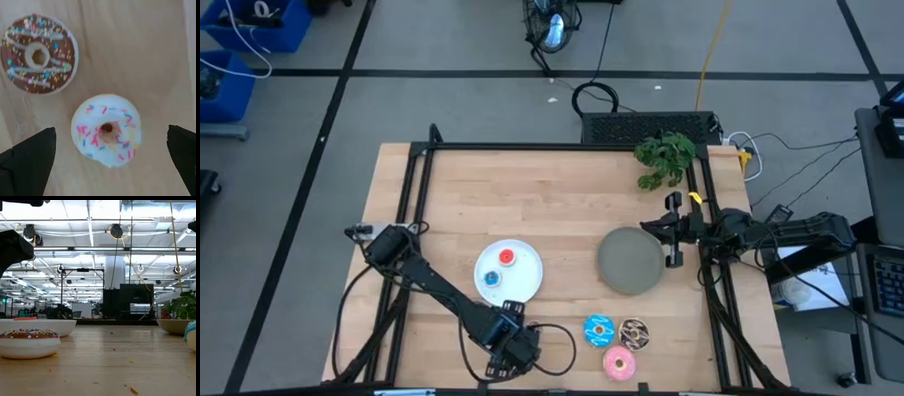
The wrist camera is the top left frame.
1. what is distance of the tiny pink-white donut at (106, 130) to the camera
Looking through the camera, the tiny pink-white donut at (106, 130) is about 0.120 metres away.
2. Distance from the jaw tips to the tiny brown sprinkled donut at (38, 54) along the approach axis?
Counting only the direction the gripper points, the tiny brown sprinkled donut at (38, 54) is ahead of the jaw tips by 0.010 metres.
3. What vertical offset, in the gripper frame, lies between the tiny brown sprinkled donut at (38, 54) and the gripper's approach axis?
According to the wrist camera, the tiny brown sprinkled donut at (38, 54) sits relative to the claw's center line at 0.045 metres up.
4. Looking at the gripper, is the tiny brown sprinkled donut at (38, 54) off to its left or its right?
To reach the tiny brown sprinkled donut at (38, 54), the hand has to go left.
